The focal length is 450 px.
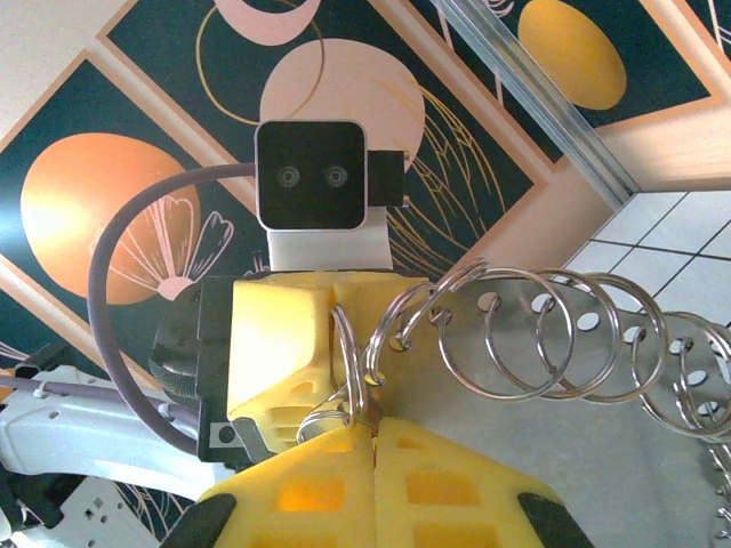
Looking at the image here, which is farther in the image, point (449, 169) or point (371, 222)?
point (449, 169)

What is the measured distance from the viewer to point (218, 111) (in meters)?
0.675

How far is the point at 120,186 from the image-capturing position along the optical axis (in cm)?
67.8

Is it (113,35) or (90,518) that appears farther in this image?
(113,35)

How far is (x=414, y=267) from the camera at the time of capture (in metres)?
0.739

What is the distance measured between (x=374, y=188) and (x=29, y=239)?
2.346 ft

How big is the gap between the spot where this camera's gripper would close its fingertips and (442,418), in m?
0.026

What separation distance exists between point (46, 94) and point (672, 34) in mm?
797

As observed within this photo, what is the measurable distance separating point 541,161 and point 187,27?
577 mm

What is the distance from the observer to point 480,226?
737 mm

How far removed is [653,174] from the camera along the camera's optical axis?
2.161 feet

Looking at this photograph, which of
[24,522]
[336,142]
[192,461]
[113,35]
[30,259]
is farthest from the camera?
[30,259]

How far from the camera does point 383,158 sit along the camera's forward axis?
0.181 metres

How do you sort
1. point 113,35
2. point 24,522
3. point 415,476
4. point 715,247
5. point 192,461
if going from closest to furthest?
point 415,476, point 192,461, point 24,522, point 715,247, point 113,35

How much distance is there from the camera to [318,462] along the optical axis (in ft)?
0.237

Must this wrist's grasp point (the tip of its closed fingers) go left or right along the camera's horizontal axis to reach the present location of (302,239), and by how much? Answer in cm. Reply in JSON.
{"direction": "left", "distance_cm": 2.7}

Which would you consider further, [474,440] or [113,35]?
[113,35]

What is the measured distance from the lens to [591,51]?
0.564 metres

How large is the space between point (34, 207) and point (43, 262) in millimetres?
83

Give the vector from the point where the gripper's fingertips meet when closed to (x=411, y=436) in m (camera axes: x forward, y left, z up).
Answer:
(-0.012, -0.006, 0.006)

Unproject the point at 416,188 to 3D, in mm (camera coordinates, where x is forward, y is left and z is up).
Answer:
(721, -82, 143)

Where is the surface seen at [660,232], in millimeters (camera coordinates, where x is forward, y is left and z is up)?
(569, -376, 59)

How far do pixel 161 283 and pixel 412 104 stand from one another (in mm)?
484

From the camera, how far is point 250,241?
0.712 m

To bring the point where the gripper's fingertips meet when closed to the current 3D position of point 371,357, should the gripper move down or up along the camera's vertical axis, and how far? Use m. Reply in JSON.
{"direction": "up", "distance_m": 0.018}

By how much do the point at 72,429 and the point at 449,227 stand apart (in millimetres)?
579

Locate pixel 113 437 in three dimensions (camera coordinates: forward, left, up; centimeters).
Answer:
(29.0, 16.3, -10.3)
